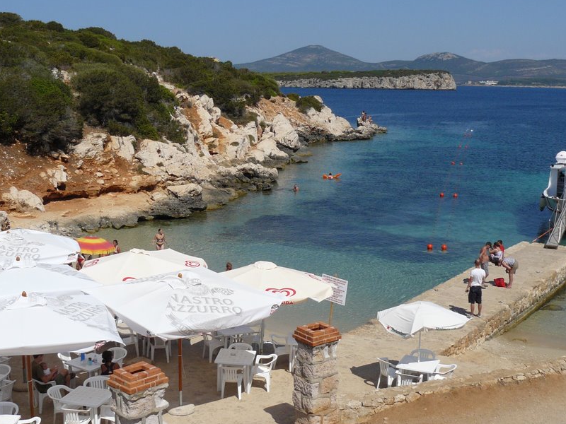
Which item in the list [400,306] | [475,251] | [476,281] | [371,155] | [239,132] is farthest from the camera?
[371,155]

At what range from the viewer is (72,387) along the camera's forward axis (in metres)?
10.0

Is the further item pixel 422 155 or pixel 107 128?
pixel 422 155

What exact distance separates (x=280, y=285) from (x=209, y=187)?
804 inches

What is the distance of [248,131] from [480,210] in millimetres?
19095

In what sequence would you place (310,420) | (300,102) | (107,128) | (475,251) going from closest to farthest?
1. (310,420)
2. (475,251)
3. (107,128)
4. (300,102)

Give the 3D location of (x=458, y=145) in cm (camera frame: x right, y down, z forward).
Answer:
(1771, -667, 6075)

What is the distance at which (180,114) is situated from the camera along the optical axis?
38092mm

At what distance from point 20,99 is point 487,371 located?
79.1 feet

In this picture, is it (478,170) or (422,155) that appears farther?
(422,155)

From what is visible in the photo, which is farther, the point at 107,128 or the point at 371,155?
the point at 371,155

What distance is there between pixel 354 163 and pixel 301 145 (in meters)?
6.67

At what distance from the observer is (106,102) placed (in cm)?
3147

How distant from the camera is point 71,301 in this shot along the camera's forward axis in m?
9.11

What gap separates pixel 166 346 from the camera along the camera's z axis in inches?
470

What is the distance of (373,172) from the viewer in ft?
141

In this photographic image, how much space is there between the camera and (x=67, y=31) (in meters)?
56.3

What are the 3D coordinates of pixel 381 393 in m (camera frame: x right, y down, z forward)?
(1.54, 2.82, 9.45)

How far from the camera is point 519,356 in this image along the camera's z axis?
45.8 ft

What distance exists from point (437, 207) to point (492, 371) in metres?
21.8

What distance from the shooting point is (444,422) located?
916 centimetres

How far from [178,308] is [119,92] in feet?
83.3

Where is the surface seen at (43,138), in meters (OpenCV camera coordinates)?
(-10.84, -3.35, 27.37)
